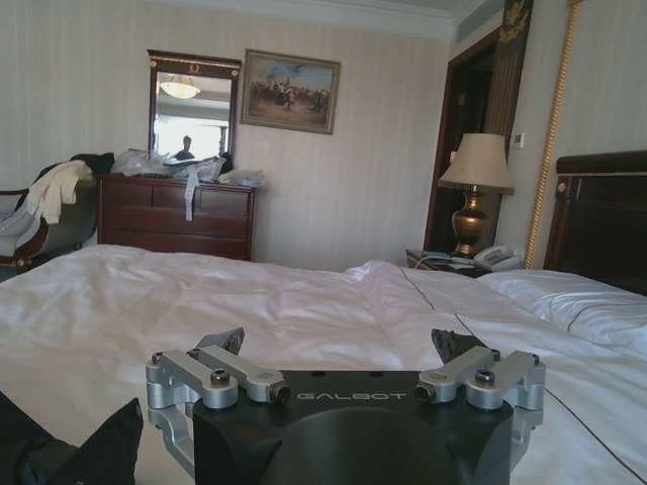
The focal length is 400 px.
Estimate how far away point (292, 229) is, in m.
3.645
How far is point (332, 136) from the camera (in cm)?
354.9
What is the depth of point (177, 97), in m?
3.321
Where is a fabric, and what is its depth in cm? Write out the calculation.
Location: (53, 191)
Edges: (34, 215), (81, 161)
Size in the image = √((81 − 34)² + (215 − 161)²) = 72 px
True size ≈ 48.3 cm
Distance from the camera = focal length × true size / size in the image = 400 × 48.3 / 72 = 268.3 cm
